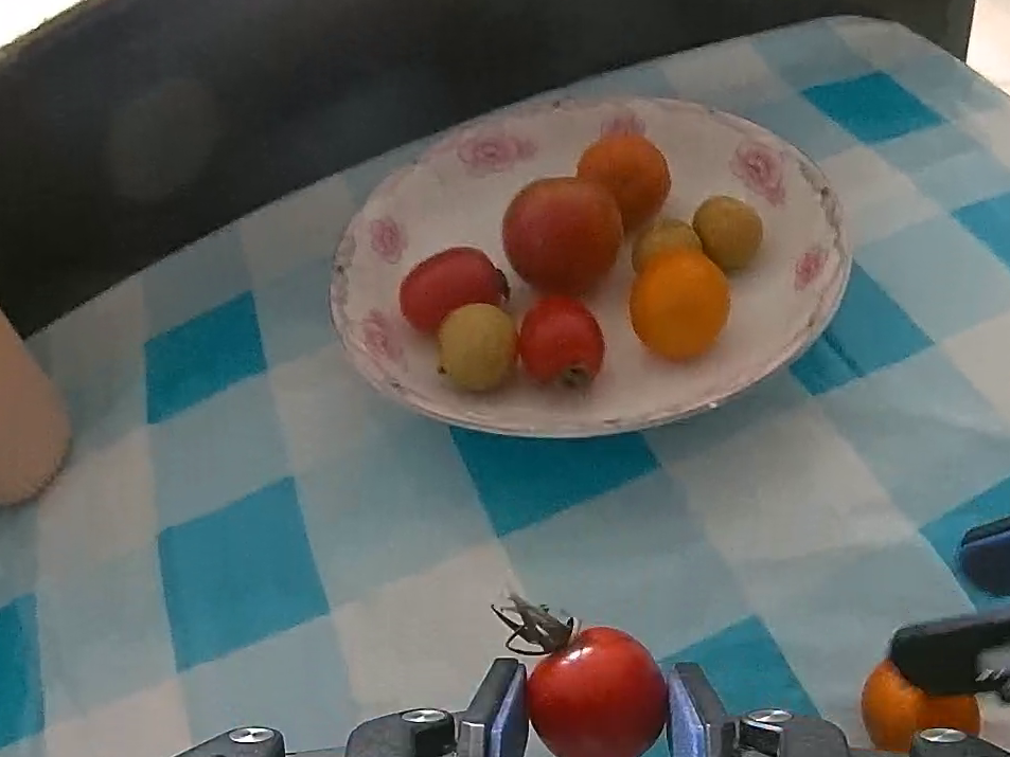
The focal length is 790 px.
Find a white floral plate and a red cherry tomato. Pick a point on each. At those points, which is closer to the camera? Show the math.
White floral plate: pixel (767, 299), depth ≈ 25.9 cm
Red cherry tomato: pixel (596, 709), depth ≈ 13.7 cm
Comparison: 13.7 < 25.9
Answer: red cherry tomato
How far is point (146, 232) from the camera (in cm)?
31.1
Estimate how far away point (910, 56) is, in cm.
36.5
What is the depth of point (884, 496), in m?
0.228
